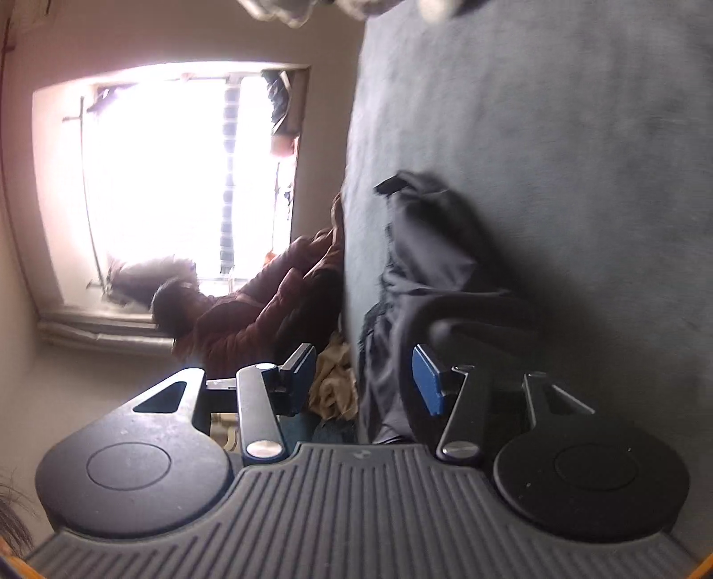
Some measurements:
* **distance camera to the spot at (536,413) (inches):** 3
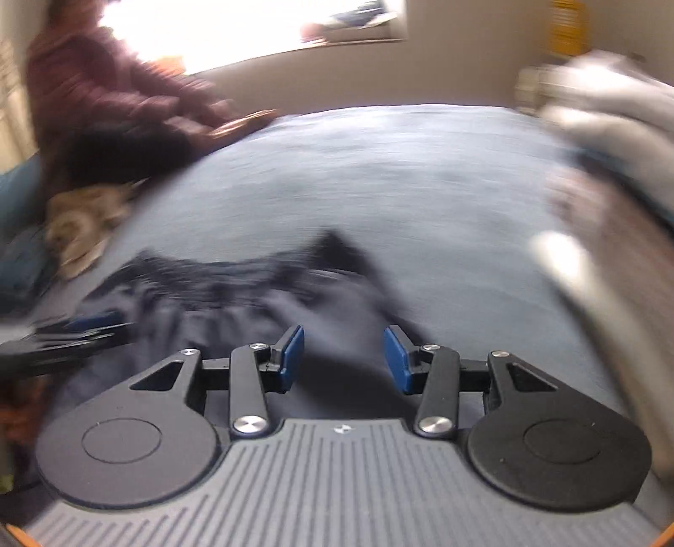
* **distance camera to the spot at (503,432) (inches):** 2
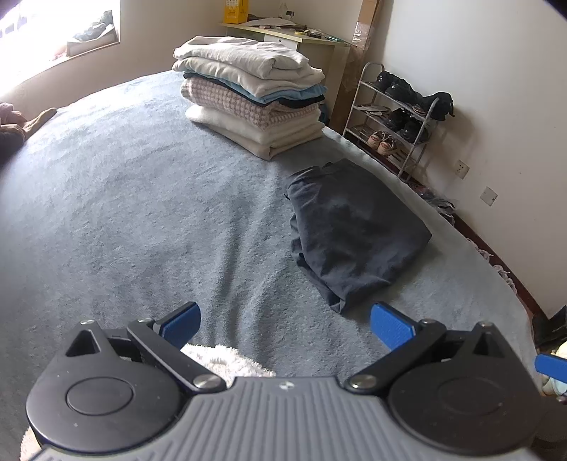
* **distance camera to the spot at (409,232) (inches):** 18
